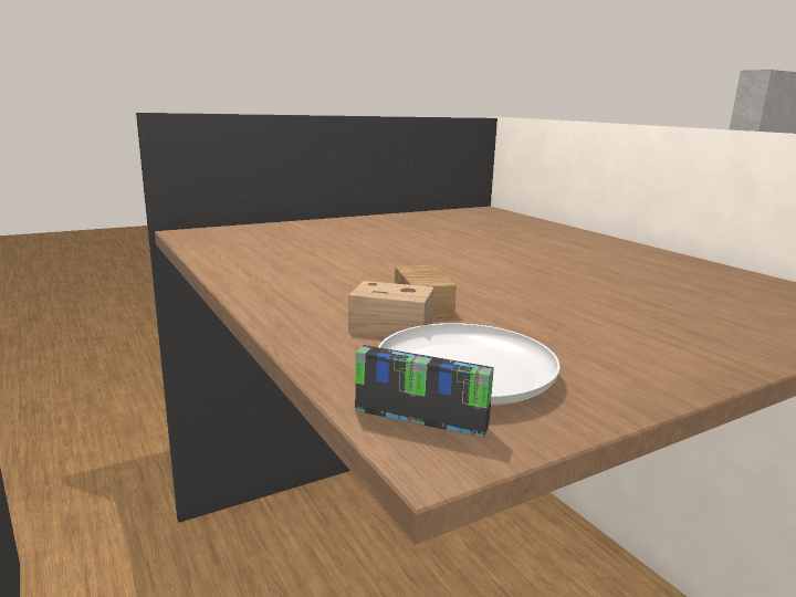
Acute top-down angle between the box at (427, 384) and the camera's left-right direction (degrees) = 20
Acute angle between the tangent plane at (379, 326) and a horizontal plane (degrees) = 90
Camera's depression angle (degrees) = 18
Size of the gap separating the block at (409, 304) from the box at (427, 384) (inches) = 6.8
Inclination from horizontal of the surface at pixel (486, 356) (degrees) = 0
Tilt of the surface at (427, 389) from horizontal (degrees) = 90
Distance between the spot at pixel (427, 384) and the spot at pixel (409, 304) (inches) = 8.1
